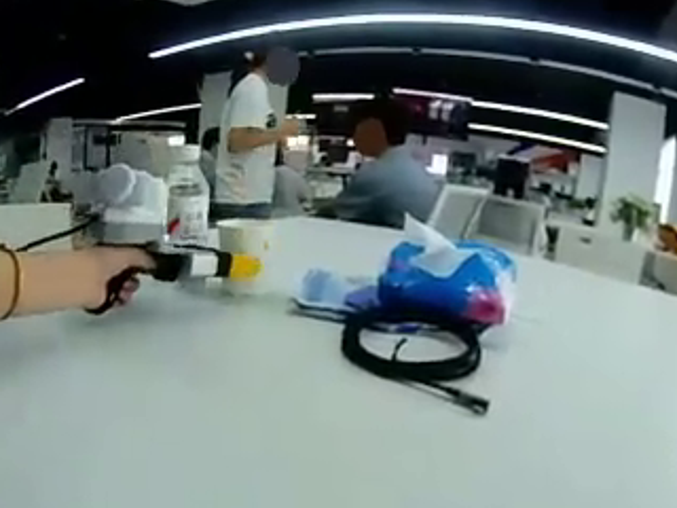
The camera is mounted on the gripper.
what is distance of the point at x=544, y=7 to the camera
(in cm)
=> It's about 336.1 cm away.
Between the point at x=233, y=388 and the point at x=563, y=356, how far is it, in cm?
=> It's about 33.1 cm.
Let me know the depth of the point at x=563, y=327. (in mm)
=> Its depth is about 522 mm.
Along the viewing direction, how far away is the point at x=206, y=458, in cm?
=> It's about 21.9 cm away.
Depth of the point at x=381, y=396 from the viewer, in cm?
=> 30.5 cm or so.
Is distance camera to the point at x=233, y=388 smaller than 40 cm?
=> yes
